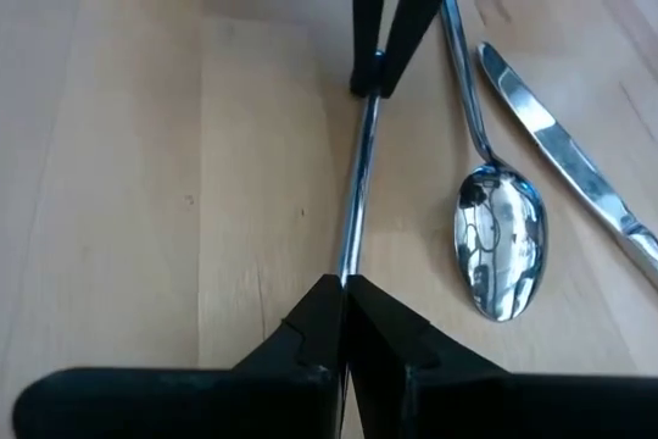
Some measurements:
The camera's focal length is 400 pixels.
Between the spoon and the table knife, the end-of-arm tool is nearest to the spoon.
